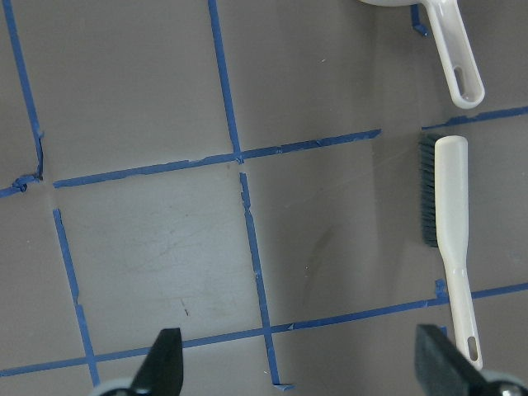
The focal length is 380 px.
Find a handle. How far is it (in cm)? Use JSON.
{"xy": [464, 82], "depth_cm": 41.3}
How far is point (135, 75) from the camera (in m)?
0.466
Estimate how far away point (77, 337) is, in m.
0.509
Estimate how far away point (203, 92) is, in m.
0.472
